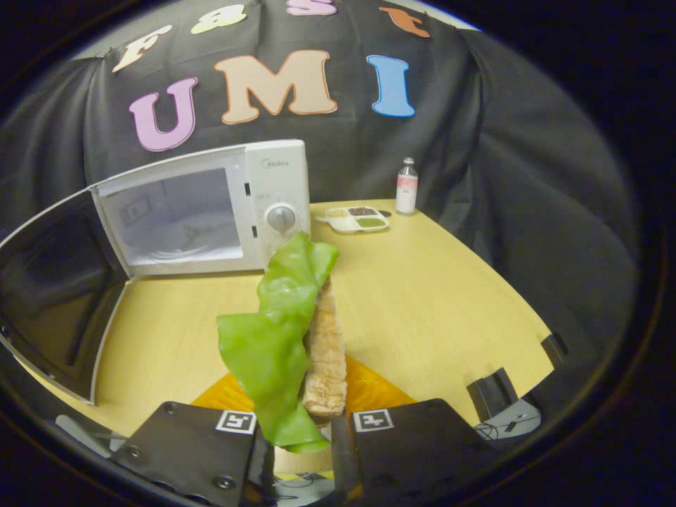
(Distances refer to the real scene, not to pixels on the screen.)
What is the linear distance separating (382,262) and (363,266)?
45 mm

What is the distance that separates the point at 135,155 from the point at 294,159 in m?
0.698

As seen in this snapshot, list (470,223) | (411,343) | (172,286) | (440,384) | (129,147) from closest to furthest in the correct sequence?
(440,384), (411,343), (172,286), (129,147), (470,223)

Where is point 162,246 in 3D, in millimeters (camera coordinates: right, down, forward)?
(-357, -18, 360)

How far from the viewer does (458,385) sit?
0.215m

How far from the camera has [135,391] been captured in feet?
0.482

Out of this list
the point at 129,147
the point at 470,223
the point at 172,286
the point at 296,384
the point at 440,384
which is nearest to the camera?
the point at 296,384

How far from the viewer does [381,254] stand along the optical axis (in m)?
0.490

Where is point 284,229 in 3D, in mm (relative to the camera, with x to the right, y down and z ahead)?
(-82, -41, 336)

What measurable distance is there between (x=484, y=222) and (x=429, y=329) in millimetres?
762

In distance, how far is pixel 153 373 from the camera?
0.608 feet

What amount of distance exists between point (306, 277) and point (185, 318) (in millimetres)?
312

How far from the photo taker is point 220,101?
1.537 ft

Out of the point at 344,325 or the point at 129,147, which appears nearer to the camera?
the point at 344,325

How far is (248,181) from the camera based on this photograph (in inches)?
11.97

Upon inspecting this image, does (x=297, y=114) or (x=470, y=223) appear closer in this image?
(x=297, y=114)

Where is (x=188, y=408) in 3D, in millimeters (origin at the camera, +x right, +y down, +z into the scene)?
(-53, 69, 52)

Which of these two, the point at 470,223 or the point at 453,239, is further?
the point at 470,223

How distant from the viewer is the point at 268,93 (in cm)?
49.1

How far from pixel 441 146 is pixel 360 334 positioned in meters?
0.808

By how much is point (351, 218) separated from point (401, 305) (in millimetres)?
345

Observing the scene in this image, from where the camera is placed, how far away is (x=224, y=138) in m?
0.548

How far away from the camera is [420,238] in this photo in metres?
0.559
